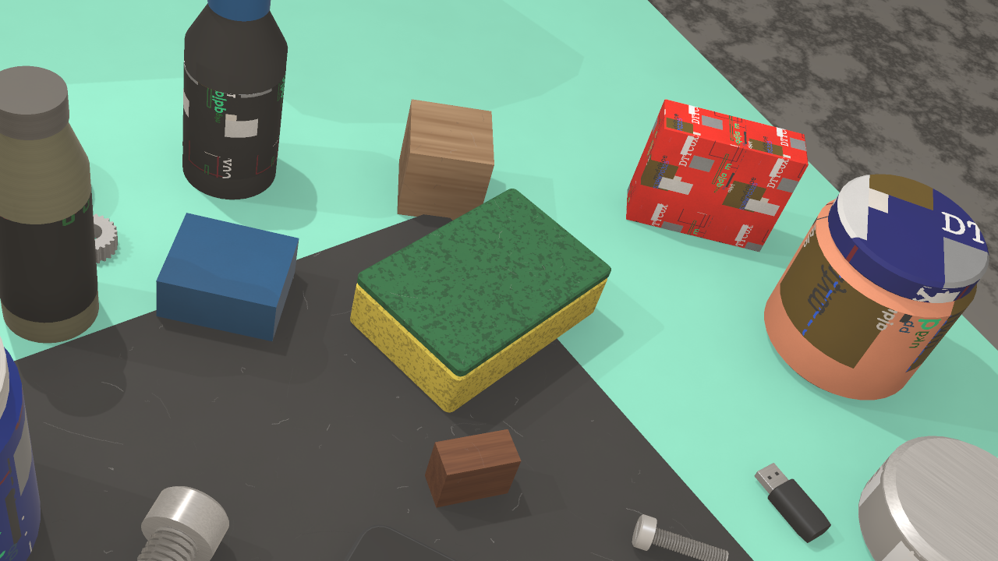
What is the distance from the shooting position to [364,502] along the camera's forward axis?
48.8cm

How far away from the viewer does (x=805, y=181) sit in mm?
725

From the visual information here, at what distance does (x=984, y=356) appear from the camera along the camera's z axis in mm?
647

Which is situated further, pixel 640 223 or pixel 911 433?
pixel 640 223

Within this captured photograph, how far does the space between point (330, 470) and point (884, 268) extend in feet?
0.922

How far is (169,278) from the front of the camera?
517 mm

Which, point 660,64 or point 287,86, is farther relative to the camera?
point 660,64

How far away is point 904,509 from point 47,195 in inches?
15.83

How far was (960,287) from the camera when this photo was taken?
0.536m

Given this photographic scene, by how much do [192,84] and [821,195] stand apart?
1.319 ft

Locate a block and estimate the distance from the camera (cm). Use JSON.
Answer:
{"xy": [444, 160], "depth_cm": 59.2}

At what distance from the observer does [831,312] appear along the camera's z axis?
1.847 ft

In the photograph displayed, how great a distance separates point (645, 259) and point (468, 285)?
141 millimetres

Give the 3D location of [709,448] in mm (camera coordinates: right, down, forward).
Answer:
(106, 85, 555)

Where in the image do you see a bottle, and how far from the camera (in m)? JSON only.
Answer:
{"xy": [44, 211], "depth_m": 0.452}

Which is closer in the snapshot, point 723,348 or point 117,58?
point 723,348

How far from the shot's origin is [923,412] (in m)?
0.605

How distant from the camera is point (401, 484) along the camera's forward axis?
499 millimetres

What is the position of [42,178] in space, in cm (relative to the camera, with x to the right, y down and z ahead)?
(-18.4, -4.1, 44.3)
